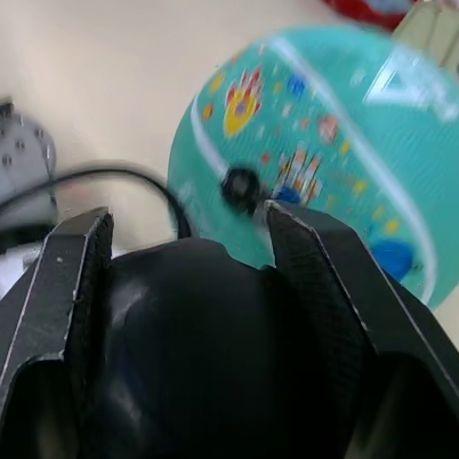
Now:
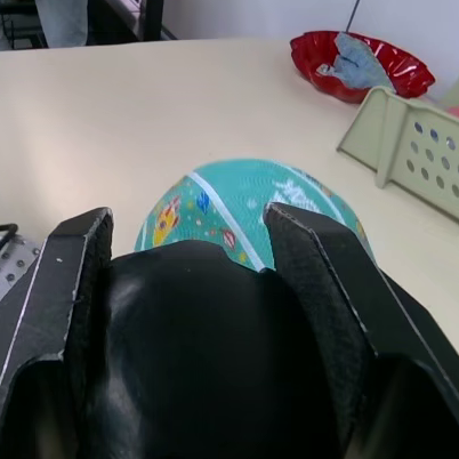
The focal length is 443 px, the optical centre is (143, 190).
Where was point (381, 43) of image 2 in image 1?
out of view
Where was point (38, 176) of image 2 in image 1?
[26, 74]
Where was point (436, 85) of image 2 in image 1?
hidden
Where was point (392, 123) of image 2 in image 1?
[439, 41]
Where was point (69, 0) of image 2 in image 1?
out of view
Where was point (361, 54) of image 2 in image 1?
out of view
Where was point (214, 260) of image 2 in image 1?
on the gripper
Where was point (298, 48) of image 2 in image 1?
out of view
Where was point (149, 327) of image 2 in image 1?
on the gripper
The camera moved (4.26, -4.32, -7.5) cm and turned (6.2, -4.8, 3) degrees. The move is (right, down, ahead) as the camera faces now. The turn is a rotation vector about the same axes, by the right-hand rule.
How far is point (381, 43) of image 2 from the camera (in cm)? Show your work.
Same point in image 1: out of view, so can't triangulate
Depth ≈ 78.3 cm
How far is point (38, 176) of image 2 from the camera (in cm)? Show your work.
Same point in image 1: (26, 74)
Lens distortion: small
Corrected for the turn = (26, 74) rotated by (-6.2, 4.8, -3) degrees = (63, 131)
Disparity in y = 131 - 176 = -45 px
Pixels from centre = 131 - 190 = -59 px
Depth = (focal length × move down - pixels from centre × move ahead) / disparity = (443 × (-4.32) - (-59) × (-7.5)) / (-45) = (-1913.76 - 442.5) / (-45) = -2356.26 / (-45) = 52.4 cm
